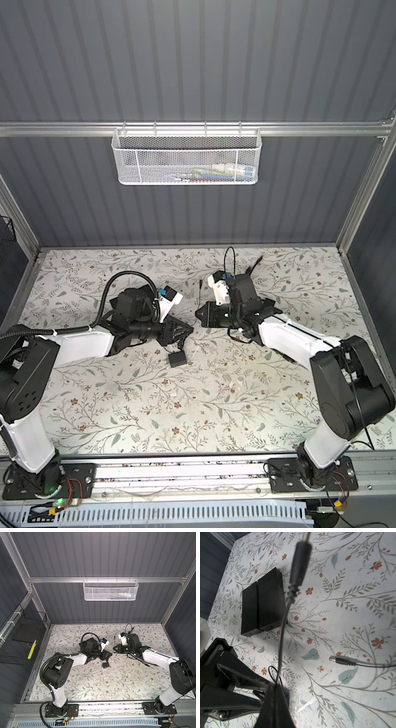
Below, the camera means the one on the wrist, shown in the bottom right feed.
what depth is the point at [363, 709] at 0.171 metres
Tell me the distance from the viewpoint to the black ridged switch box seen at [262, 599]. 0.270 metres
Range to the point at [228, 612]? 0.392 metres
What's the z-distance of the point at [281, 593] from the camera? 0.261 metres
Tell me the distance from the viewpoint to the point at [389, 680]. 0.167 metres
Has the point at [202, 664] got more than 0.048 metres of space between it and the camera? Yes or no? Yes
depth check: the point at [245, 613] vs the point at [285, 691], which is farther The point at [245, 613]
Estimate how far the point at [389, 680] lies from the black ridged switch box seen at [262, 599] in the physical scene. 0.263 metres
